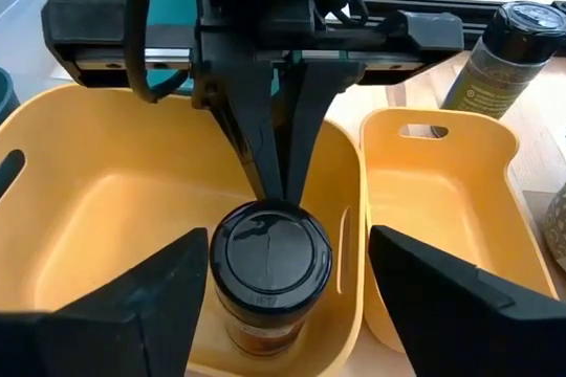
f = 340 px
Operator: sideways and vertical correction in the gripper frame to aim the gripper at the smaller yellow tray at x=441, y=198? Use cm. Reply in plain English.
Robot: Shift 13 cm right and 4 cm down.
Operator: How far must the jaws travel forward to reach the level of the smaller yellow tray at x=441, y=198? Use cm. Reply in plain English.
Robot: 15 cm forward.
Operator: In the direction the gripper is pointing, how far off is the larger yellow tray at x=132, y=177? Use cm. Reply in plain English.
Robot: I'd say 16 cm.
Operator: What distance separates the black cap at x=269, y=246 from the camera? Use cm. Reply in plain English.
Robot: Maybe 13 cm.
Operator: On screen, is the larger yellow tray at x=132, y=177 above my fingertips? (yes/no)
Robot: Yes.
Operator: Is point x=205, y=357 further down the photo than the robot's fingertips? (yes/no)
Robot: Yes.
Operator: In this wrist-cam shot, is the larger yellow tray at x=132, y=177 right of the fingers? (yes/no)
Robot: No
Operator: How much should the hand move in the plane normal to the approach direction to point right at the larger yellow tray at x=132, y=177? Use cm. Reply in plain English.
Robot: The gripper should go 11 cm left and 3 cm down.
